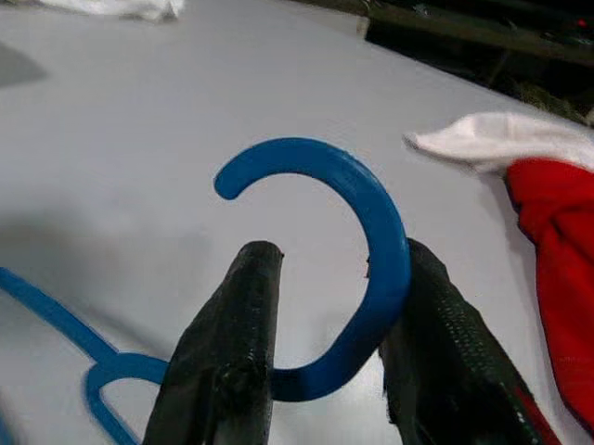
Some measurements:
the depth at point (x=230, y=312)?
about 6.9 cm
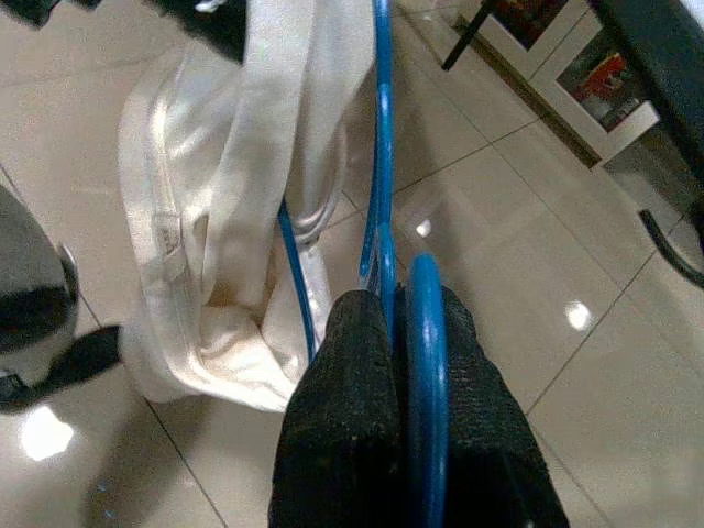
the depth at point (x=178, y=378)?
about 27.9 cm
